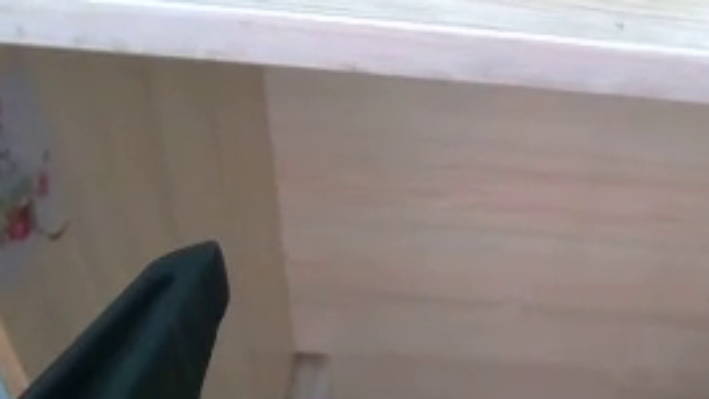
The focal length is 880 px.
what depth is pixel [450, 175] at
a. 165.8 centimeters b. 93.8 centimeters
b
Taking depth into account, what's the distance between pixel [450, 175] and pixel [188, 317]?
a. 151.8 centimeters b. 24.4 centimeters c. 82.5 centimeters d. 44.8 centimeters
c
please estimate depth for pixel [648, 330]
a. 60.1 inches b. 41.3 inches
b
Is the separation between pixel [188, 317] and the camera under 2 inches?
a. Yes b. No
b
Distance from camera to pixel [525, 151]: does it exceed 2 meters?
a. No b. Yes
a
